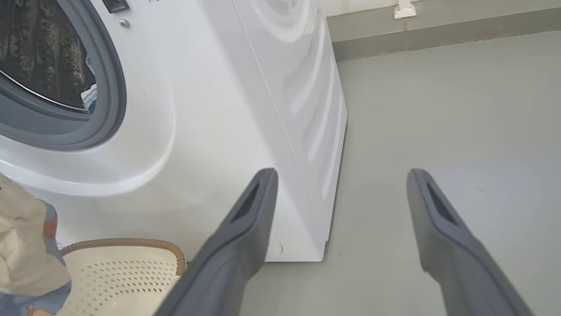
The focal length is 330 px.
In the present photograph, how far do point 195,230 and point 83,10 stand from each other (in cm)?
32.9

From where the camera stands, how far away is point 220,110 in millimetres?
339

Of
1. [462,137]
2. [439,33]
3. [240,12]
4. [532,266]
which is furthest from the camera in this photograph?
[439,33]

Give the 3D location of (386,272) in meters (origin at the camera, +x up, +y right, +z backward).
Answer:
(-0.172, 0.160, -0.489)

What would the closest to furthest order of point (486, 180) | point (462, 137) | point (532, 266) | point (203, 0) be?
point (203, 0)
point (532, 266)
point (486, 180)
point (462, 137)

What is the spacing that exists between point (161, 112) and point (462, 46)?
0.855 metres

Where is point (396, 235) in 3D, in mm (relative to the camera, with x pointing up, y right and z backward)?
(-128, 189, -524)

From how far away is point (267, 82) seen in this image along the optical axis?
0.362 metres

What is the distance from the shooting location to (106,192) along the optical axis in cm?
50.9

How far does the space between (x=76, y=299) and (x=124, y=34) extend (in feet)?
1.562

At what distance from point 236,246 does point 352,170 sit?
59.7cm

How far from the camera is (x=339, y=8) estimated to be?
99.3cm

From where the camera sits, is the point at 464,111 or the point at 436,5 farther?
the point at 436,5

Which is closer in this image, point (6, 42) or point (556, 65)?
point (6, 42)

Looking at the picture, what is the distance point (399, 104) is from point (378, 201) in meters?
0.297

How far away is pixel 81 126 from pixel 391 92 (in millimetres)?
659

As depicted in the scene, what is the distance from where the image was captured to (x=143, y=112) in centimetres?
39.4

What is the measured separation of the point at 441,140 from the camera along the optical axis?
0.632 m

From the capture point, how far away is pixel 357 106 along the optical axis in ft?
2.666

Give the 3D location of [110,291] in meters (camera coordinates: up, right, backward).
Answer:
(-0.226, -0.287, -0.625)

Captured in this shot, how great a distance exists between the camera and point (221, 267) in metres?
0.077

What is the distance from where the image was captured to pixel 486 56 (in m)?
0.785

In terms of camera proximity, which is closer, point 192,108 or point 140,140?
point 192,108
